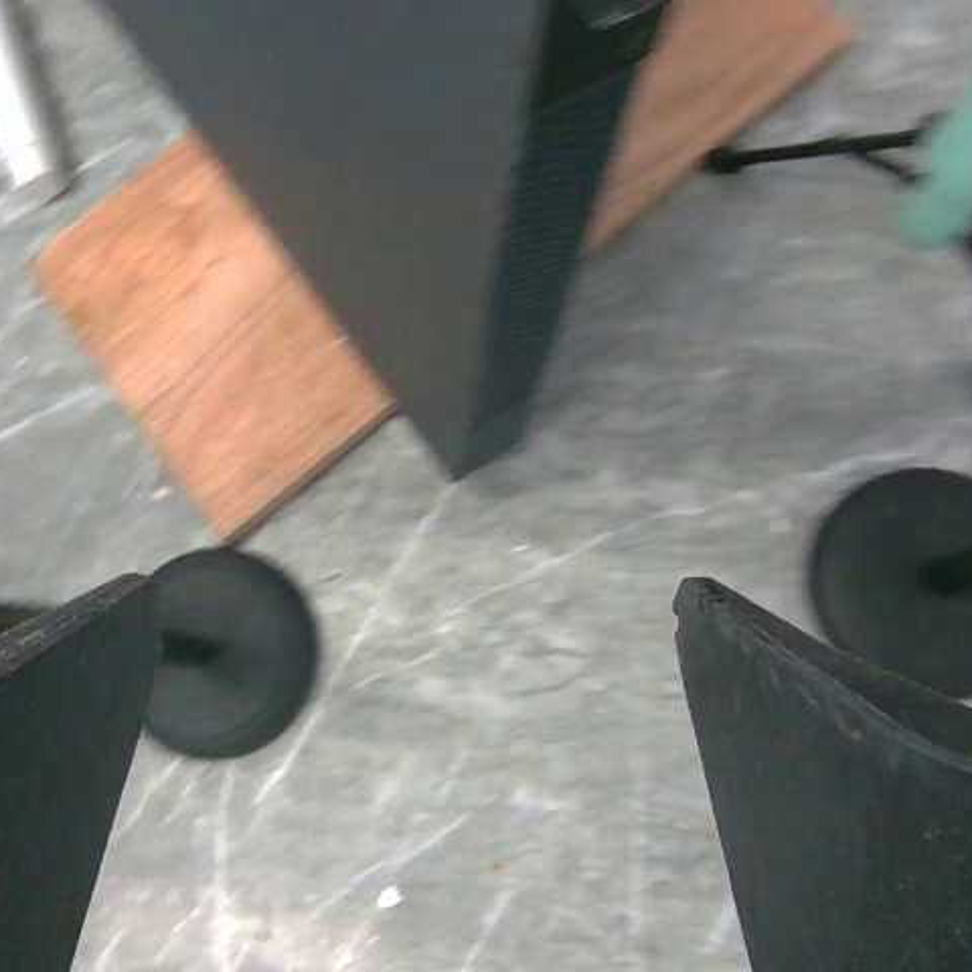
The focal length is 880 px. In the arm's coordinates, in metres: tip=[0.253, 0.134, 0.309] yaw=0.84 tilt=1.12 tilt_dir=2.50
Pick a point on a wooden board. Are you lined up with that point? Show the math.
Wooden board: pixel (248, 385)
Where the gripper would land if it went straight down: (545, 663)
Offset right in the picture ~ -0.158 m
Offset up in the picture ~ 0.149 m
Picture right, in the arm's axes = (cos(yaw), sin(yaw)) = (cos(0.84), sin(0.84)) = (0.667, 0.745)
Picture up, in the arm's axes = (-sin(yaw), cos(yaw)) = (-0.745, 0.667)
Move = offset right * picture right + offset up * picture up = -0.158 * (0.667, 0.745) + 0.149 * (-0.745, 0.667) = (-0.216, -0.018) m
Goal = tip + move = (0.253, 0.134) + (-0.216, -0.018) = (0.037, 0.116) m
Length of the move = sqrt((-0.216)**2 + (-0.018)**2) = 0.217 m
Lined up (within 0.02 m)? 0.217 >= 0.02, so no
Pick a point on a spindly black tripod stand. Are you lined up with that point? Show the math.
Spindly black tripod stand: pixel (861, 146)
Where the gripper would land if it went straight down: (545, 663)
Offset right in the picture ~ 0.171 m
Offset up in the picture ~ 0.260 m
Picture right, in the arm's axes = (cos(yaw), sin(yaw)) = (cos(0.84), sin(0.84)) = (0.667, 0.745)
Picture up, in the arm's axes = (-sin(yaw), cos(yaw)) = (-0.745, 0.667)
Move = offset right * picture right + offset up * picture up = 0.171 * (0.667, 0.745) + 0.260 * (-0.745, 0.667) = (-0.080, 0.301) m
Goal = tip + move = (0.253, 0.134) + (-0.080, 0.301) = (0.173, 0.435) m
Length of the move = sqrt((-0.080)**2 + 0.301**2) = 0.311 m
Lined up (within 0.02 m)? 0.311 >= 0.02, so no
